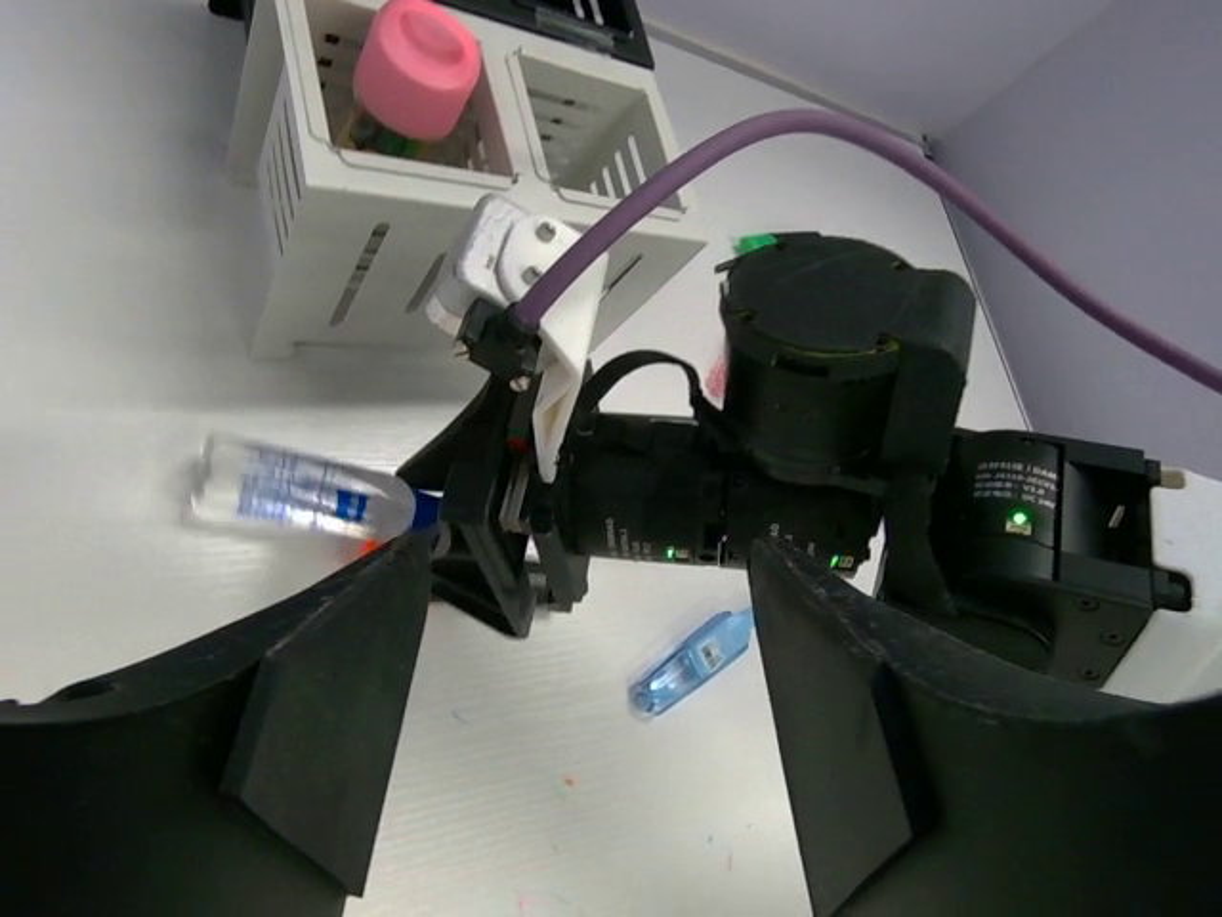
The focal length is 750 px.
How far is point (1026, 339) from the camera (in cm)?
82.1
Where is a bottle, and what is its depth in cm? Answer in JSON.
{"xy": [287, 490], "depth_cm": 32.7}
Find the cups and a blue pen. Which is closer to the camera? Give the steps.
Cups: pixel (417, 73), depth ≈ 27.3 cm
Blue pen: pixel (692, 663), depth ≈ 41.6 cm
Compare the depths: 27.3 < 41.6
Answer: cups
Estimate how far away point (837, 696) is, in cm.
9.2
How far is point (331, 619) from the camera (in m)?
0.100
